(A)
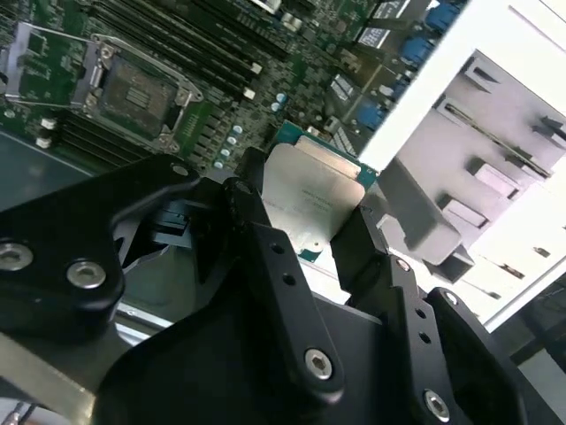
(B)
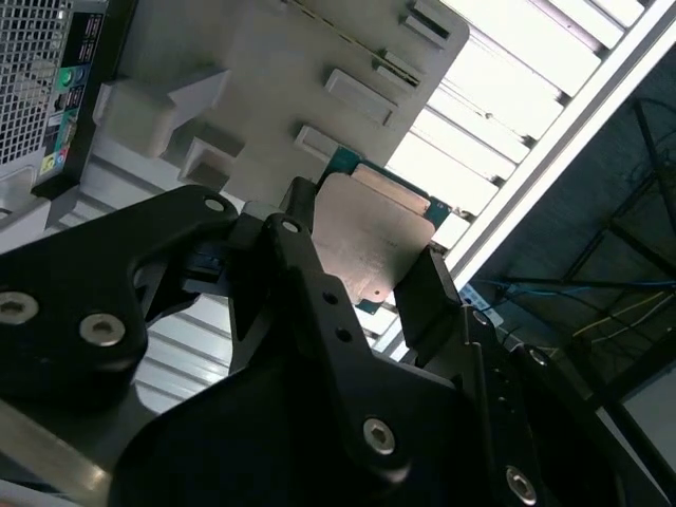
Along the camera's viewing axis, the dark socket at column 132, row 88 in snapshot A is 311 millimetres out.
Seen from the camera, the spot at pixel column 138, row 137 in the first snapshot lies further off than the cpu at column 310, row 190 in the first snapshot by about 193 millimetres.
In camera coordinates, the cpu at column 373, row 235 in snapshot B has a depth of 143 millimetres.
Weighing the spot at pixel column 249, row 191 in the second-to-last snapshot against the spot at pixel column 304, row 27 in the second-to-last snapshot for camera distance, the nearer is the spot at pixel column 249, row 191 in the second-to-last snapshot.
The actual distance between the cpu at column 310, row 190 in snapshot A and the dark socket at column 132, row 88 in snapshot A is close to 246 millimetres.
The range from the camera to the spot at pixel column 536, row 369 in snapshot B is 105 millimetres.
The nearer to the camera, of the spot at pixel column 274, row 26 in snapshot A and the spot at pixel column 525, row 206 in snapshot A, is the spot at pixel column 274, row 26 in snapshot A.
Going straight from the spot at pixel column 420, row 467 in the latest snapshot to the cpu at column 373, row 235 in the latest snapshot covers 86 millimetres.
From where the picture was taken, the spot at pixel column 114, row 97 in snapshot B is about 192 millimetres away.
